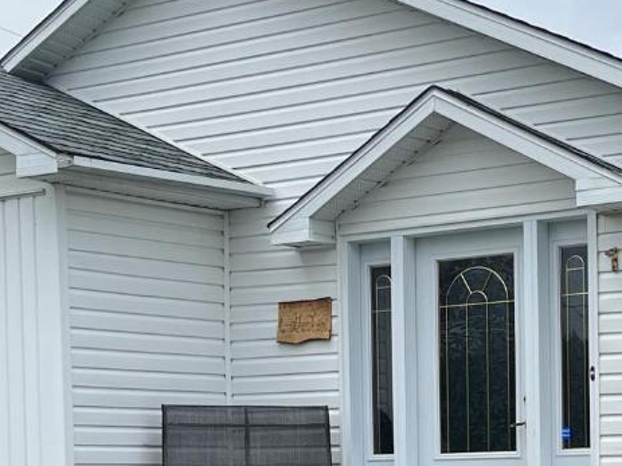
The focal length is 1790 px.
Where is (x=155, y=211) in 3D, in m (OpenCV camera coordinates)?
(-0.96, -0.13, 11.07)

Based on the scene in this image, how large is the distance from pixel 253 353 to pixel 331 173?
147cm

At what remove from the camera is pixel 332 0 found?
11380 mm

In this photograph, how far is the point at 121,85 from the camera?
12206 millimetres

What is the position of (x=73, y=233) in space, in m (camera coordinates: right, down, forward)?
(-1.39, 0.00, 10.45)

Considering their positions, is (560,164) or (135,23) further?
(135,23)

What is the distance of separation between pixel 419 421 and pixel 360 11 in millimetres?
2583

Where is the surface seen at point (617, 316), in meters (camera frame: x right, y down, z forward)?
(1.67, 0.46, 9.98)

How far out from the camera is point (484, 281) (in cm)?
1057

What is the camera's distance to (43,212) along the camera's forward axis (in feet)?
34.2

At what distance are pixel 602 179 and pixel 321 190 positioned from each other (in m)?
1.80

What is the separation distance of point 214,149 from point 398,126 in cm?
181

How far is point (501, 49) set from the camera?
1071cm

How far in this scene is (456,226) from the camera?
10.5m

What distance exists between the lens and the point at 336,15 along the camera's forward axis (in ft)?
37.2

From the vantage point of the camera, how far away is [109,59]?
12278mm

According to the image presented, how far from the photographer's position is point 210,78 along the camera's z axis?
1180 cm

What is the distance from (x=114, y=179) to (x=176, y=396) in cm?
146

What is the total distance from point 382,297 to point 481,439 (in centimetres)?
109

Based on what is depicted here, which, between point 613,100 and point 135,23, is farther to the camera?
point 135,23
